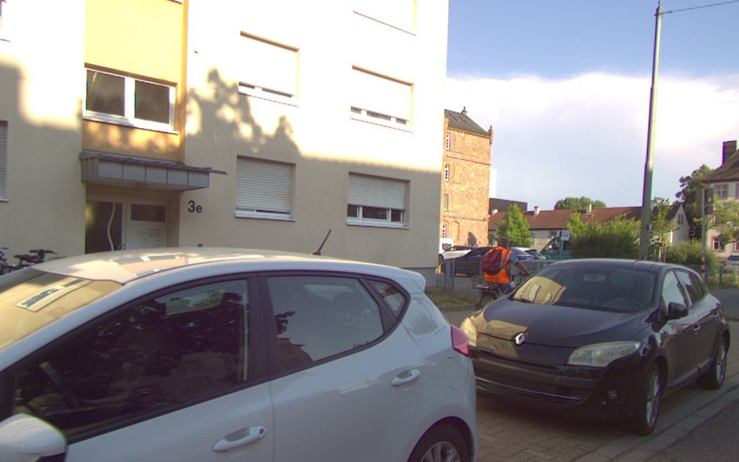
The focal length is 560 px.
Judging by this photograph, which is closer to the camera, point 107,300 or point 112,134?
point 107,300

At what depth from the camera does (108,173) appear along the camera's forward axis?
31.2 ft

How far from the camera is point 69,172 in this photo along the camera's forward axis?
10037 millimetres

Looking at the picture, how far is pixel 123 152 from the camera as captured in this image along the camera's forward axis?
11035 millimetres

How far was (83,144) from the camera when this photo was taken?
34.4 ft

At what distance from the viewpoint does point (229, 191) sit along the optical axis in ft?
41.0

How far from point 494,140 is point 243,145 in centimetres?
7238

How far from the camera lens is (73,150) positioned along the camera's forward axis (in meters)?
10.1

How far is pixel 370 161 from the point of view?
15.6m

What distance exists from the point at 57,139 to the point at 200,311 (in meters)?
8.34

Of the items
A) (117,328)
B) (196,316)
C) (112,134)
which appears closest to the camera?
(117,328)

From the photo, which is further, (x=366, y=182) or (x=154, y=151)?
(x=366, y=182)

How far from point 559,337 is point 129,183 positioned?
9.09 metres

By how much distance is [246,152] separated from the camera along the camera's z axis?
1281 cm

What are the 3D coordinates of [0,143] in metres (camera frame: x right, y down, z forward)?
(-6.62, -1.54, 9.32)

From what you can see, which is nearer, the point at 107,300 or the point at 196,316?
the point at 107,300

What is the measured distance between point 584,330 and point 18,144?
9.56m

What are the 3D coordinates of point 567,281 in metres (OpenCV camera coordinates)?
(2.44, 0.62, 7.29)

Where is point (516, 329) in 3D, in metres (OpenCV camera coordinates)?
(1.32, 0.87, 5.28)

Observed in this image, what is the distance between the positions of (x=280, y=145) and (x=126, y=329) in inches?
422

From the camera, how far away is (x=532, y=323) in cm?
532

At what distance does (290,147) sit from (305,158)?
51 cm

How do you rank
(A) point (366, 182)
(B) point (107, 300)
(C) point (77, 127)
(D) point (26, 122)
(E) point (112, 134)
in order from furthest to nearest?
(A) point (366, 182), (E) point (112, 134), (C) point (77, 127), (D) point (26, 122), (B) point (107, 300)
